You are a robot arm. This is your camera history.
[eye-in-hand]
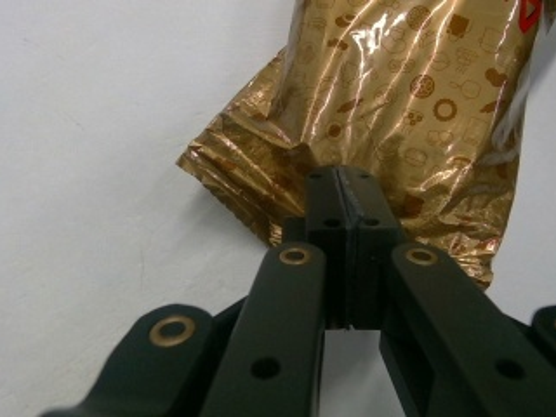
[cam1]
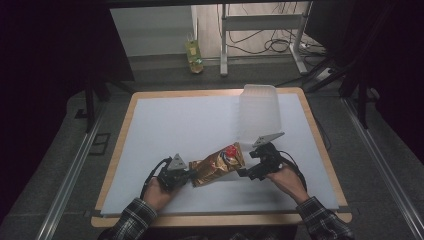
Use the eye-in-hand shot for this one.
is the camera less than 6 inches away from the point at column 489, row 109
yes
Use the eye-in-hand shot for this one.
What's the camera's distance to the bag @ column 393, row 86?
3.7 inches
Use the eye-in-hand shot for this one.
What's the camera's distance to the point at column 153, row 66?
5.7 inches
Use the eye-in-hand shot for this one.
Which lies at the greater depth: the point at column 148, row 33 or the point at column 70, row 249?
the point at column 148, row 33
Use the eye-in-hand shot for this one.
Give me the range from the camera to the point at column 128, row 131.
5.2 inches
